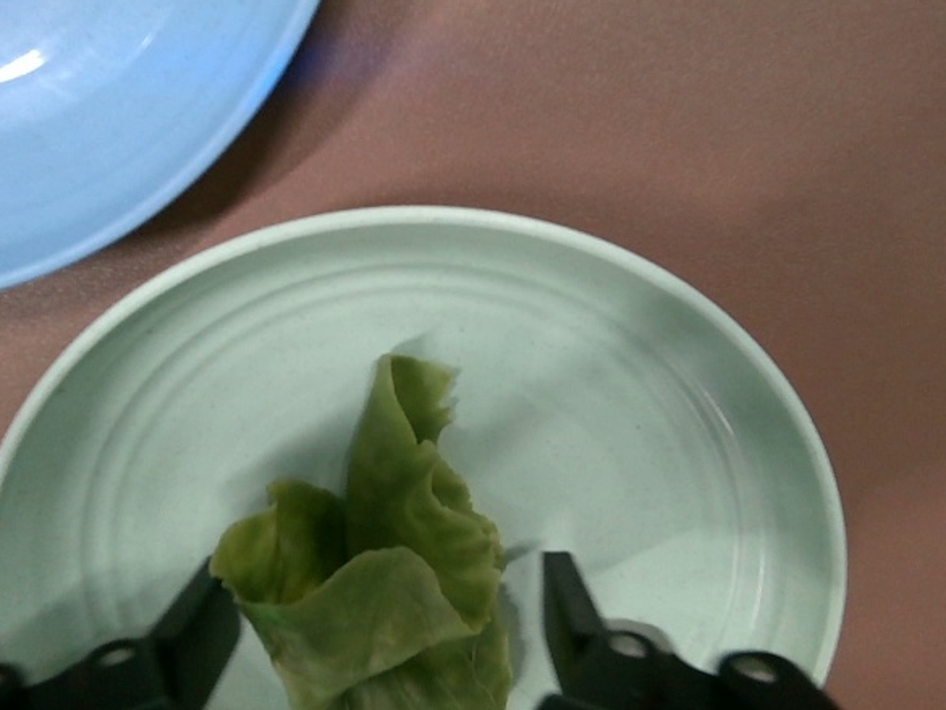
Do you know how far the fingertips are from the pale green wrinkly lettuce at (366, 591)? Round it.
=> about 4 cm
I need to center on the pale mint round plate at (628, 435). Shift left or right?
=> right
